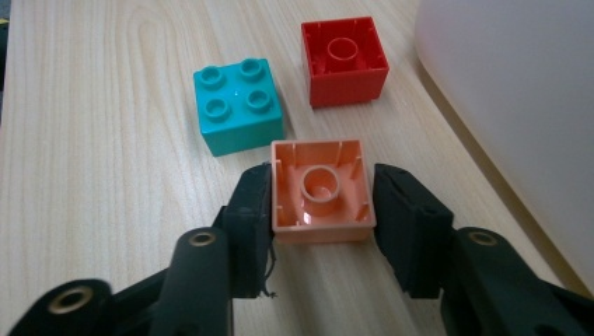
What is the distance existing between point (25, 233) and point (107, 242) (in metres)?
0.032

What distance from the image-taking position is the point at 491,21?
0.094m

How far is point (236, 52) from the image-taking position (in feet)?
0.511

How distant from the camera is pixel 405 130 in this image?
134 mm

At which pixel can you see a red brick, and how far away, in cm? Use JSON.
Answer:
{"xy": [343, 59], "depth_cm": 12.4}

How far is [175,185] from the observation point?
12.4 cm

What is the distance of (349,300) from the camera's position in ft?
0.342

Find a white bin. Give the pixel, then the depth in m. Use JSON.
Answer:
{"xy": [517, 105], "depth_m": 0.095}

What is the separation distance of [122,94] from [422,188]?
0.139 meters

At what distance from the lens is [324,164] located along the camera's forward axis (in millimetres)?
103

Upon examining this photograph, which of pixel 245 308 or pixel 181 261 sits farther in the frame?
pixel 245 308

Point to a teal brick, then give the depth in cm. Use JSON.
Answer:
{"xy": [238, 105], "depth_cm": 11.8}

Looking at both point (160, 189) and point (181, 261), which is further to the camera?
point (160, 189)

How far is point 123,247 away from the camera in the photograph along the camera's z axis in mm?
113

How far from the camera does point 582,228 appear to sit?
0.088 meters

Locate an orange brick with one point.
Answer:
(321, 192)

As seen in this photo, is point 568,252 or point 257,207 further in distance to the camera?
point 568,252

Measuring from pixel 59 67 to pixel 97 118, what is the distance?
0.042m

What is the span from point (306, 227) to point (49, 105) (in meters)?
0.140

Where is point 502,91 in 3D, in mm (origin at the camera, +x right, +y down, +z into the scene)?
(68, -25, 99)

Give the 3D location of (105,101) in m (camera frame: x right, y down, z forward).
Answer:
(-0.090, -0.031, 0.143)
